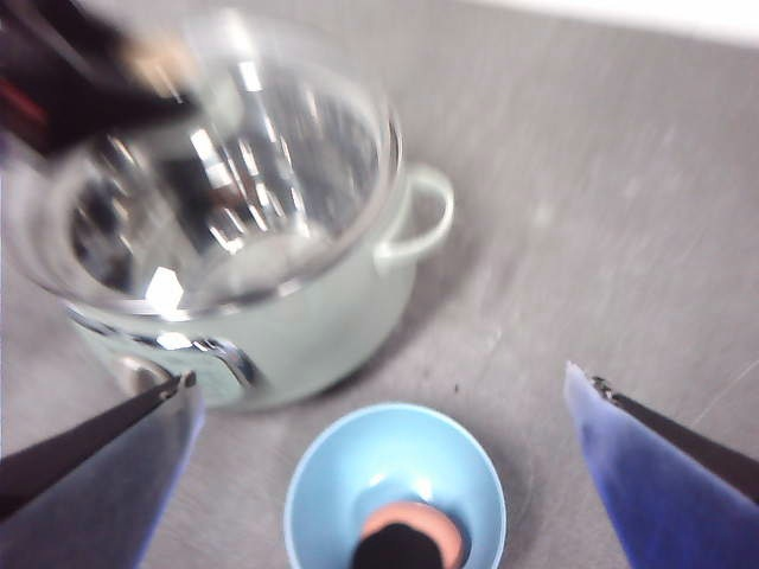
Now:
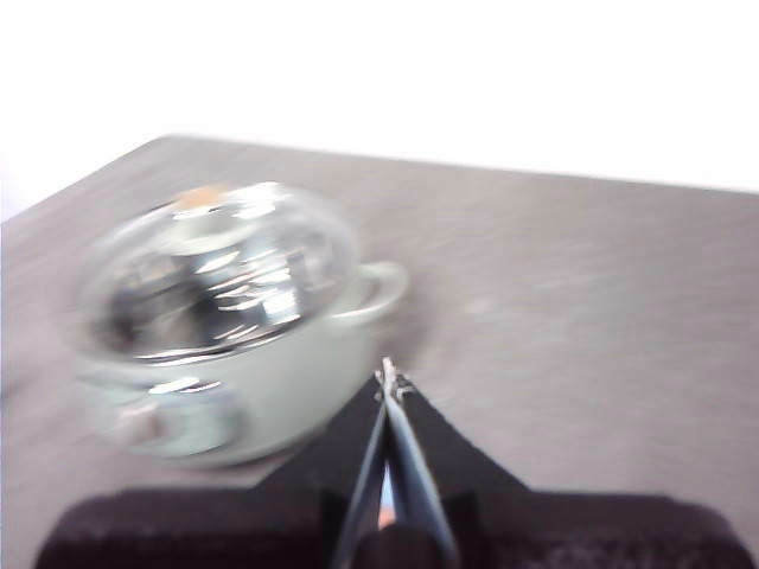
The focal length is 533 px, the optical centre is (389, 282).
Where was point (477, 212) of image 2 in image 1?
[545, 80]
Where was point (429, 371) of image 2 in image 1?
[480, 302]
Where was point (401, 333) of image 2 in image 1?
[447, 245]
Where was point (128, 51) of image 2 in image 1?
out of view
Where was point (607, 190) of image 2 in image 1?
[714, 53]
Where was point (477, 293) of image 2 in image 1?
[542, 194]
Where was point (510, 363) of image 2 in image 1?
[581, 291]
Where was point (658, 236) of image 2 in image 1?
out of view
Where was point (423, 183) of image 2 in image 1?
[477, 34]
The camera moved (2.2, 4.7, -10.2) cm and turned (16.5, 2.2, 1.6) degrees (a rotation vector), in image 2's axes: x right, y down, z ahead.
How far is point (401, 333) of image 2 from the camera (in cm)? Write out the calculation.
Same point in image 1: (447, 245)
Lens distortion: small
Without the rotation = (447, 245) rotated by (-16.5, -2.2, -1.6) degrees = (428, 399)
Disparity in y = 399 - 333 = 66 px
Pixels from centre = 399 - 282 = 117 px
Depth = (focal length * move down - pixels from centre * move ahead) / disparity = (533 * 4.7 - 117 * (-10.2)) / 66 = (2505.1 - (-1193.4)) / 66 = 3698.5 / 66 = 56.0 cm
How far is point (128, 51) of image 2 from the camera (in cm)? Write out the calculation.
Same point in image 1: out of view, so can't triangulate
Depth ~ 100.2 cm
